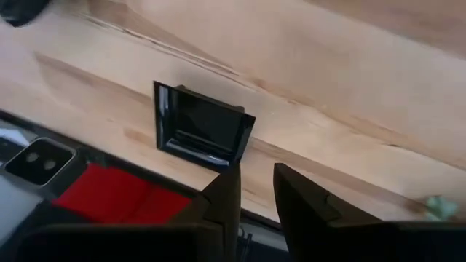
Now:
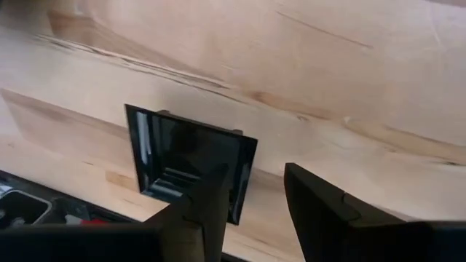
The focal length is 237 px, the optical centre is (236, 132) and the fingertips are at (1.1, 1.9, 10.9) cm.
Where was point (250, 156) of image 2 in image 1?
[249, 128]
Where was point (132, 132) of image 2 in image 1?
[156, 101]
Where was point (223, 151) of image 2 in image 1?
[227, 121]
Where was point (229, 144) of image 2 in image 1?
[232, 117]
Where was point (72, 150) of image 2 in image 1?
[96, 108]
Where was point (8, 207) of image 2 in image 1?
[39, 151]
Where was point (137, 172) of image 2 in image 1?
[156, 133]
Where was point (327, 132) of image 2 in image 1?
[308, 114]
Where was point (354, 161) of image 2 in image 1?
[325, 137]
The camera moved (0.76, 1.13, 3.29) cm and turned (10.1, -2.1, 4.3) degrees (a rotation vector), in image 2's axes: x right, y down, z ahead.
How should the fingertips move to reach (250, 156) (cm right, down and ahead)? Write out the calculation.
In image 1: (249, 128)
Lens distortion: small
With the camera's turn undone = (249, 128) rotated by (-10.1, 2.1, -4.3) degrees = (259, 169)
Parallax in y = 169 - 156 = 13 px
Pixels from centre = 169 - 132 = 37 px
Depth = (focal length * move down - pixels from centre * move ahead) / parallax = (237 * 1.13 - 37 * 3.29) / 13 = (267.81 - 121.73) / 13 = 146.08 / 13 = 11.2 cm
Right of the camera = (x - centre x) * depth / focal length = (250 - 236) * 11.2 / 237 = 0.7 cm
Down from the camera = (y - centre y) * depth / focal length = (156 - 132) * 11.2 / 237 = 1.1 cm
From the fingertips = (right, down, depth) - fingertips = (0.7, 1.1, 11.2) - (1.1, 1.9, 10.9) = (-0.4, -0.8, 0.3) cm
Between the fingers? maybe
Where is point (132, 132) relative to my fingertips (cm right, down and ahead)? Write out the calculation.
In image 1: (156, 101)
Lens distortion: small
With the camera's turn undone = (156, 101) rotated by (-10.1, 2.1, -4.3) degrees = (165, 149)
Parallax in x = 165 - 132 = 33 px
Pixels from centre = 165 - 236 = -71 px
Depth = (focal length * move right - pixels from centre * move ahead) / parallax = (237 * 0.76 - (-71) * 3.29) / 33 = (180.12 - (-233.59)) / 33 = 413.71 / 33 = 12.5 cm
Right of the camera = (x - centre x) * depth / focal length = (132 - 236) * 12.5 / 237 = -5.5 cm
Down from the camera = (y - centre y) * depth / focal length = (132 - 132) * 12.5 / 237 = 0.0 cm
From the fingertips = (right, down, depth) - fingertips = (-5.5, 0.0, 12.5) - (1.1, 1.9, 10.9) = (-6.6, -1.9, 1.6) cm
Between the fingers? no
